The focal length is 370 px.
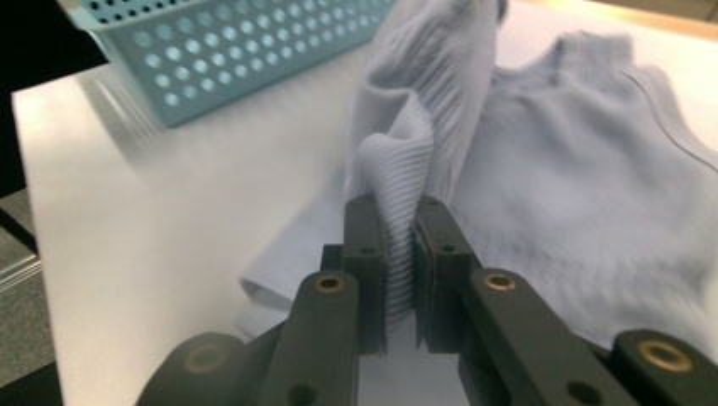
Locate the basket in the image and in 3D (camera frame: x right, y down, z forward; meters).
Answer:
(220, 51), at (-0.108, -0.119, 0.288)

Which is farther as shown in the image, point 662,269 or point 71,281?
point 71,281

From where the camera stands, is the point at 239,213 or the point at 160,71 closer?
the point at 239,213

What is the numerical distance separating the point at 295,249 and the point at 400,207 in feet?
0.322

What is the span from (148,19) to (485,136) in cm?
23.4

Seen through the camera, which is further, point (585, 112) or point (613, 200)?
point (585, 112)

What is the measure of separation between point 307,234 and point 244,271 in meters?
0.038

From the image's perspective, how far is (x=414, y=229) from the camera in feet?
0.302

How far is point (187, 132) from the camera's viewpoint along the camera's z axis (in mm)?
291

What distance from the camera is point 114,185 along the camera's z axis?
25.3 cm

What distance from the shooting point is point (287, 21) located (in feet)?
1.001

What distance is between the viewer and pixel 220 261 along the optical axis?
197 millimetres

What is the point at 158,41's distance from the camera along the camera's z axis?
257mm

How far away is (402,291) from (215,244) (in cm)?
15.0

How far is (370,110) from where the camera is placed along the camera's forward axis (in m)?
0.150

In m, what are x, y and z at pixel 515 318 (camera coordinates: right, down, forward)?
(0.025, 0.019, 0.059)

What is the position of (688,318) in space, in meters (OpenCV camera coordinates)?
(0.111, 0.039, 0.123)

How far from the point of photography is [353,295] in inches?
2.62
